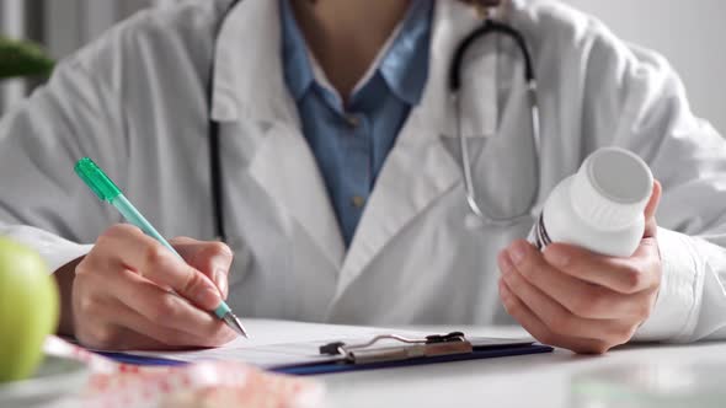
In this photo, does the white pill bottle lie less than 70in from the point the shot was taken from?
Yes
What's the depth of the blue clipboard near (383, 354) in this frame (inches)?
33.3
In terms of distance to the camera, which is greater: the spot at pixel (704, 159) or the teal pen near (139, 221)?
spot at pixel (704, 159)
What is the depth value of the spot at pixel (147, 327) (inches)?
36.4
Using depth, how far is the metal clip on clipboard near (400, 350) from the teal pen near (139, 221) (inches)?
8.1
